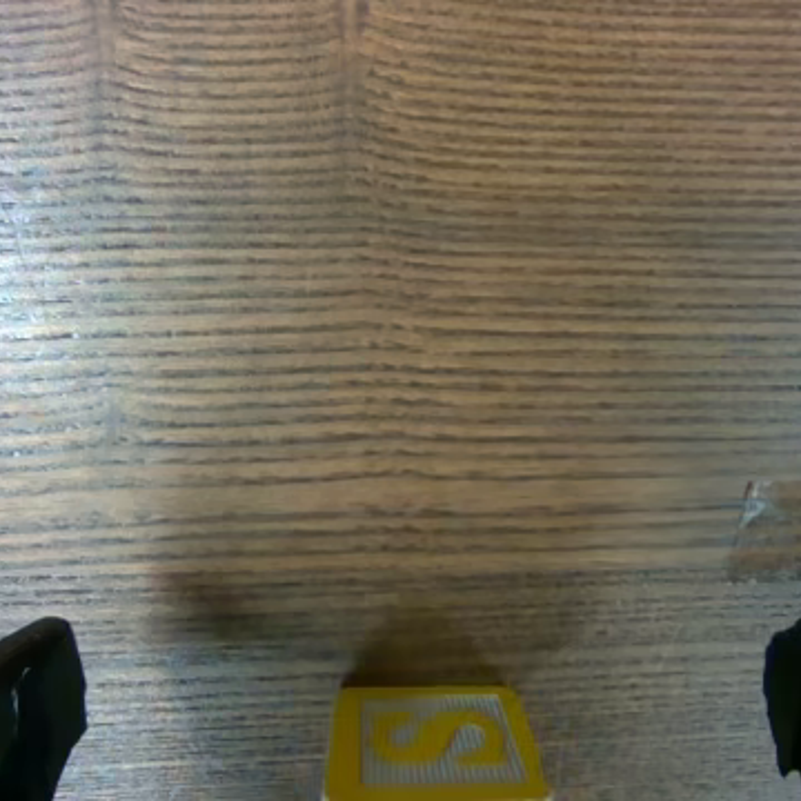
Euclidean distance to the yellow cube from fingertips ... 1.6 centimetres
